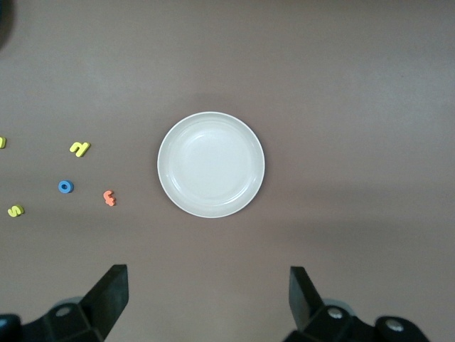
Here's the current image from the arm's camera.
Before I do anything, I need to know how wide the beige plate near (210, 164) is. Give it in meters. The physical width of the beige plate near (210, 164) comes out to 0.200 m.
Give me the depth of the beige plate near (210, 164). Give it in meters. In this image, the depth of the beige plate near (210, 164) is roughly 0.529 m.
